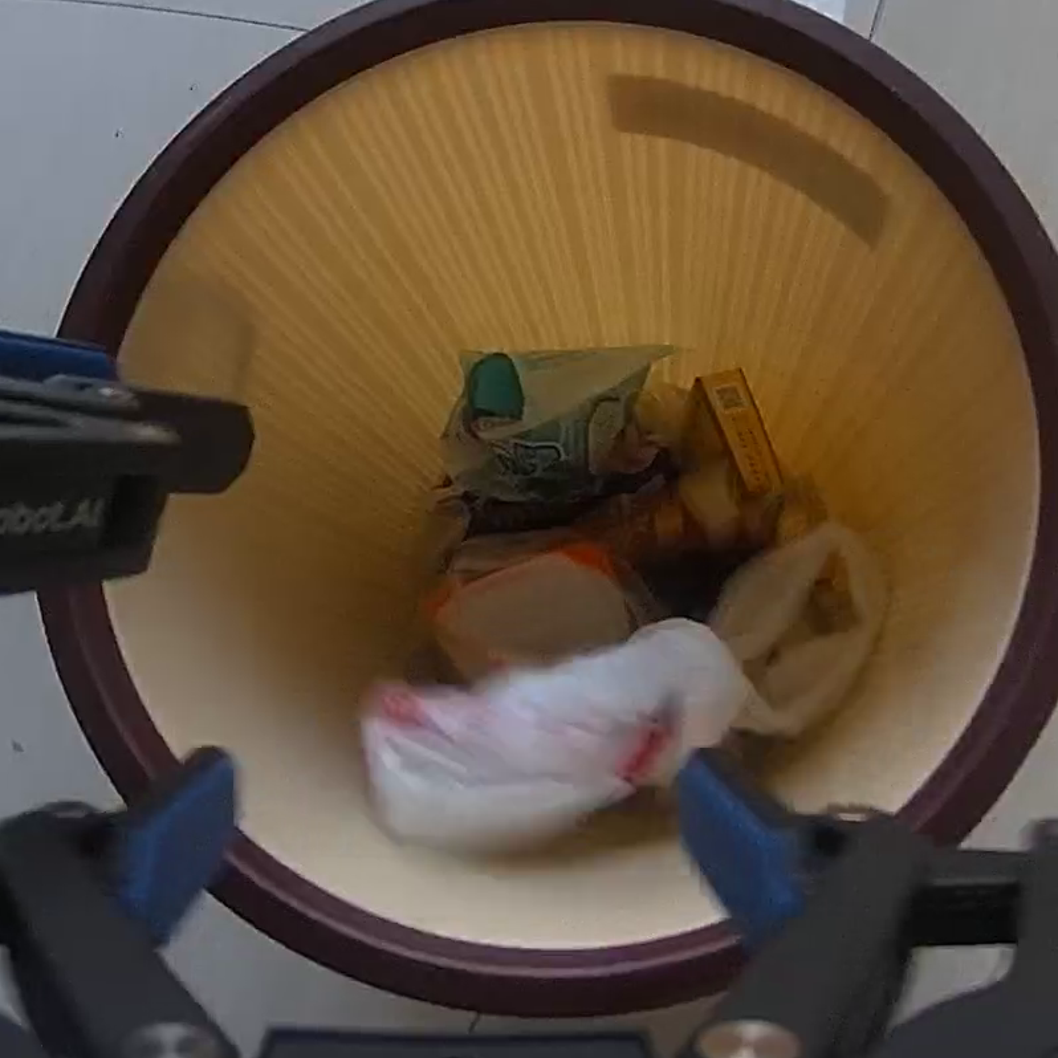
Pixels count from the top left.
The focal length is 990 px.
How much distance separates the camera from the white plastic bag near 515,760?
26.0 cm

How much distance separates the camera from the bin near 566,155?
28.9 cm

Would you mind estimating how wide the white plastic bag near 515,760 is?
4.4 cm

